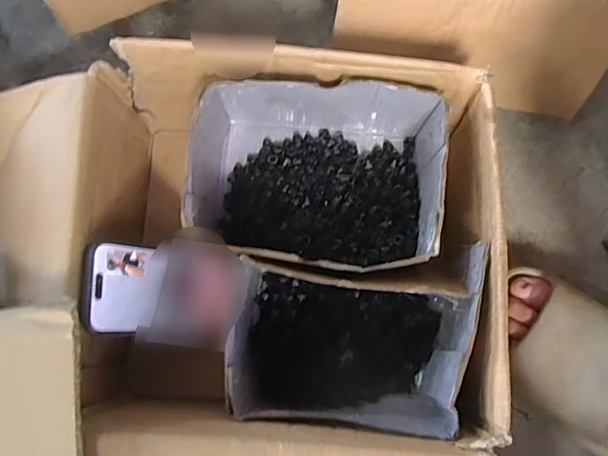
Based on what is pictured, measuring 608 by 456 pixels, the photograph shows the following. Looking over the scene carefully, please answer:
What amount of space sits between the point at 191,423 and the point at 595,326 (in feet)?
1.097

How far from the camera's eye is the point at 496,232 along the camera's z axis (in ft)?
1.239

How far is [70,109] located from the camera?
399 millimetres

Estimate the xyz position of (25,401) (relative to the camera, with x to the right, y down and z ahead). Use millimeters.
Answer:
(-180, 112, 325)

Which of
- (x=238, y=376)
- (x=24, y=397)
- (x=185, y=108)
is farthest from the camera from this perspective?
(x=185, y=108)

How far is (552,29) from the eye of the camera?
0.445 meters

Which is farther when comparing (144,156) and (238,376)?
(144,156)

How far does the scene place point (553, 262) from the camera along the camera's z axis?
0.513m

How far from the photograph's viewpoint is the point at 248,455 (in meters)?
0.343

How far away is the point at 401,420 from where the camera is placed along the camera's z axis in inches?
15.61

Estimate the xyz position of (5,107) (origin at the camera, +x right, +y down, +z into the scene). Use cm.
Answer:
(-25.3, -10.2, 42.7)

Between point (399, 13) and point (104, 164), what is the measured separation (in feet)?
0.958

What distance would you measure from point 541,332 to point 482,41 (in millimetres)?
267

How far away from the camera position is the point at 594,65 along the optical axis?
460 mm

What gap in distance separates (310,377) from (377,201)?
0.175 metres

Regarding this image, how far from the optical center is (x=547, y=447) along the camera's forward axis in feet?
1.556

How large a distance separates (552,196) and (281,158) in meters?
0.283

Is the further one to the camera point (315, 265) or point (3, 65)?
point (3, 65)

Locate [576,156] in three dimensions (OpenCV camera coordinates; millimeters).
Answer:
(290, -76, 535)

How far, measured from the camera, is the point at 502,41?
460 mm

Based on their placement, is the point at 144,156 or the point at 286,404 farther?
the point at 144,156

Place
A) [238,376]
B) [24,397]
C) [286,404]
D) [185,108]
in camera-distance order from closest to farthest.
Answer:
[24,397] < [238,376] < [286,404] < [185,108]

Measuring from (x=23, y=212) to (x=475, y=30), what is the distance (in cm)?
41.7
